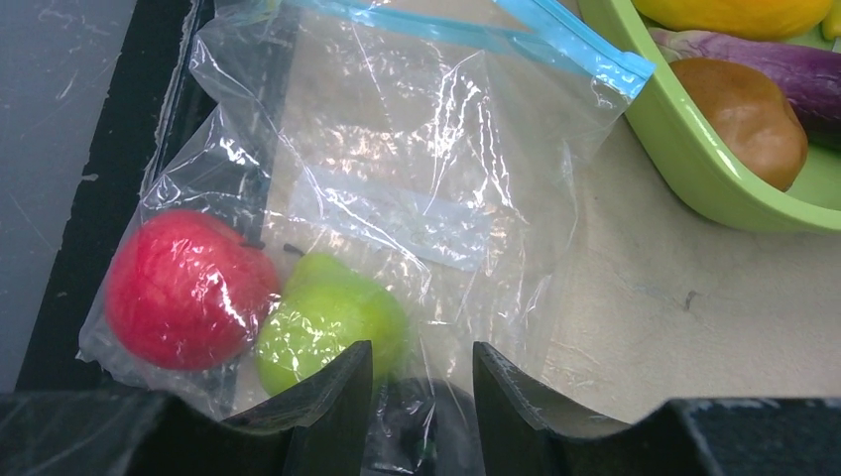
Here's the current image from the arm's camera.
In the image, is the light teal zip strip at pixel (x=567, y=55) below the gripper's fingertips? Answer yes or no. no
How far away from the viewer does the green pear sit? 0.192m
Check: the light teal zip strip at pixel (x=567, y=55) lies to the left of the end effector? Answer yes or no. no
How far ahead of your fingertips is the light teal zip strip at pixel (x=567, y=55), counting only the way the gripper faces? 0.098m
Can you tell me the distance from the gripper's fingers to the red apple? 0.111m
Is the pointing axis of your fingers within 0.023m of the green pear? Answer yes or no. no
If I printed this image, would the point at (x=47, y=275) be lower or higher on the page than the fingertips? higher
